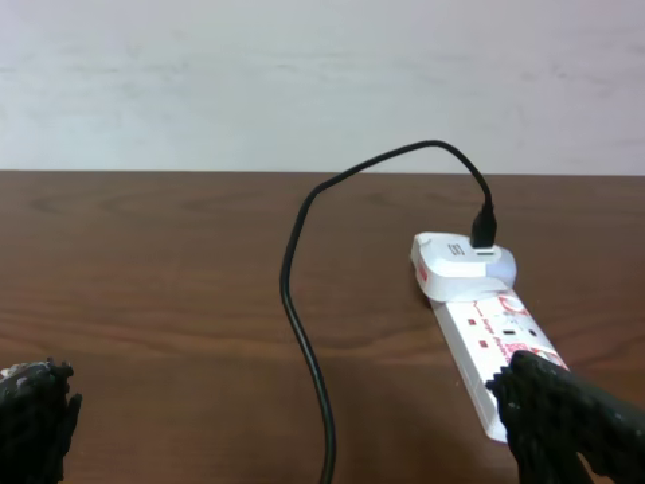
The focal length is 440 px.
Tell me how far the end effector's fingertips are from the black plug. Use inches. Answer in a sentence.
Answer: The gap from the gripper tips to the black plug is around 11.7 inches.
